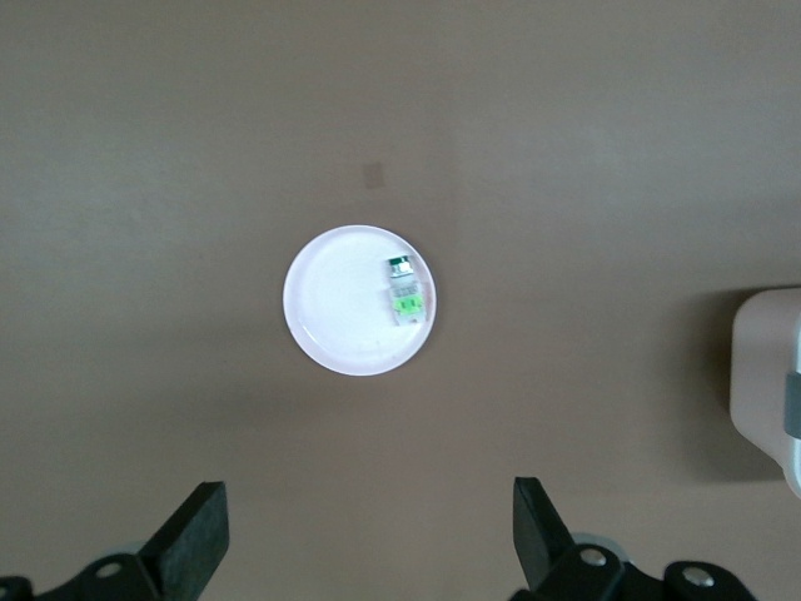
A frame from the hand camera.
### the plate how wide
19 centimetres.

### Give me the range from the camera to the plate.
60 centimetres.

